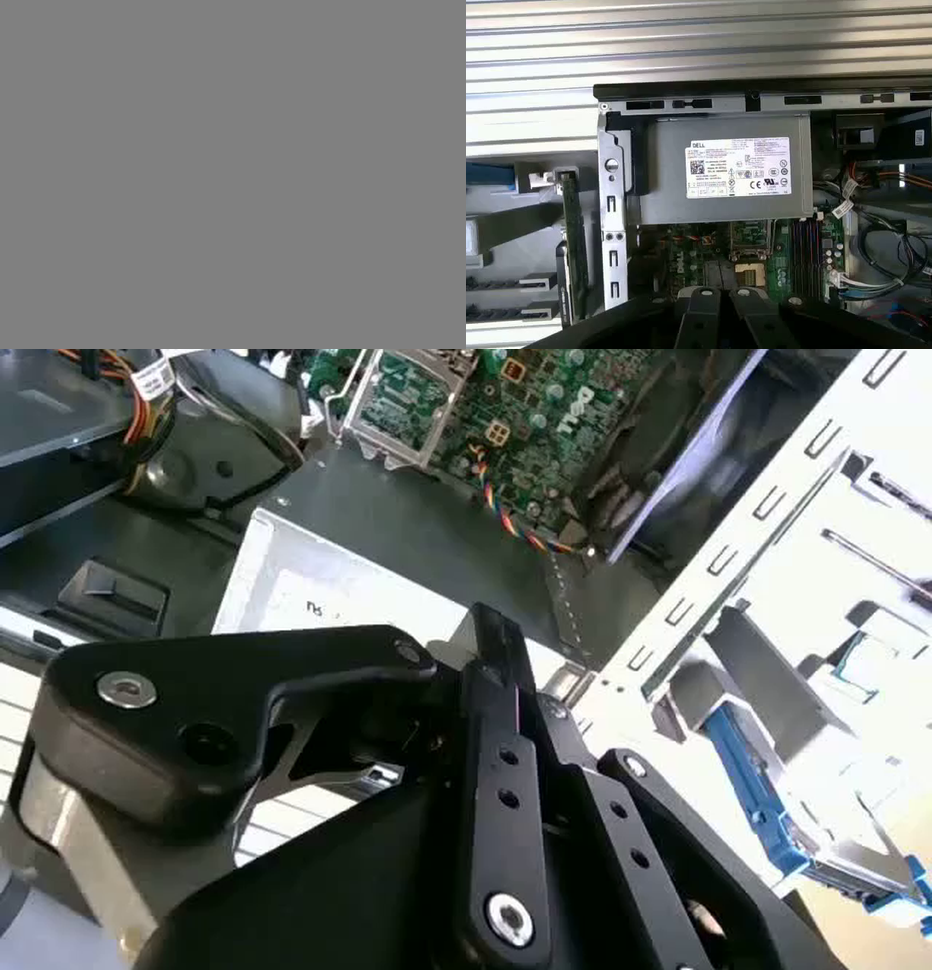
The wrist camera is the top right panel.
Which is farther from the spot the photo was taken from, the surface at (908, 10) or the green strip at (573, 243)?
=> surface at (908, 10)
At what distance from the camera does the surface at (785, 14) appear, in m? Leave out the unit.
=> 0.375
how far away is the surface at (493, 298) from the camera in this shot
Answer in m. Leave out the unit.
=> 0.368
